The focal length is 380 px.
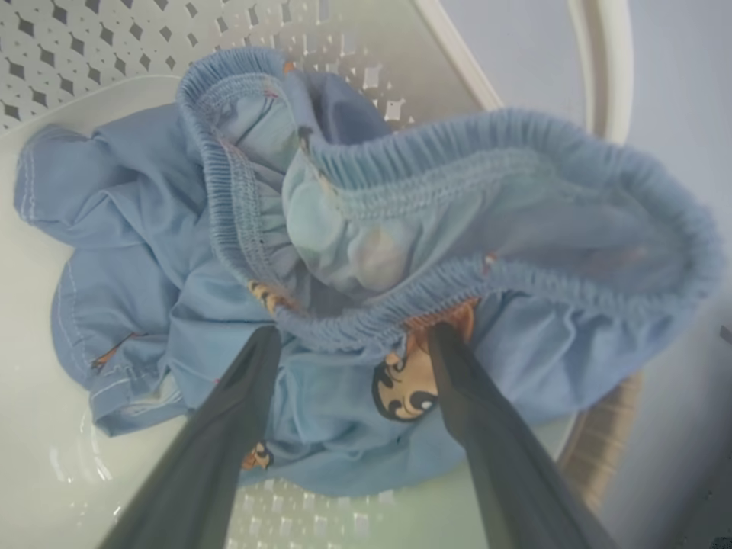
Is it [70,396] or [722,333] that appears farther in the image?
[722,333]

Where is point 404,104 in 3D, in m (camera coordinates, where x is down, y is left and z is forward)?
(-0.065, -0.014, 0.142)

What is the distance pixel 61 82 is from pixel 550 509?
20.4 cm

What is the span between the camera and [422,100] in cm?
13.5

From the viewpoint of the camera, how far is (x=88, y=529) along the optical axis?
0.195 metres

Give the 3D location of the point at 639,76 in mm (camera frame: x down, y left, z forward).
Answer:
(-168, -232, 307)

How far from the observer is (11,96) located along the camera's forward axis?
0.132 meters

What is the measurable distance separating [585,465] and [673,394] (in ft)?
0.986

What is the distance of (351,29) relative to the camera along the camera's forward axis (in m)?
0.133

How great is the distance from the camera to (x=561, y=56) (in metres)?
0.282

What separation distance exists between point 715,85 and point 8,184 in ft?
1.783

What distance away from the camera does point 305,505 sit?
0.549 ft

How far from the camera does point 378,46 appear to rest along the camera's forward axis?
0.433ft

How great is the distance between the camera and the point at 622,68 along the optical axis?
89 millimetres

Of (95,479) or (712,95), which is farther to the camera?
(712,95)

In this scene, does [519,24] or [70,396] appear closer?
[70,396]

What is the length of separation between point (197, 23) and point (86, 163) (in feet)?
0.257

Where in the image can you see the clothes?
(412, 207)
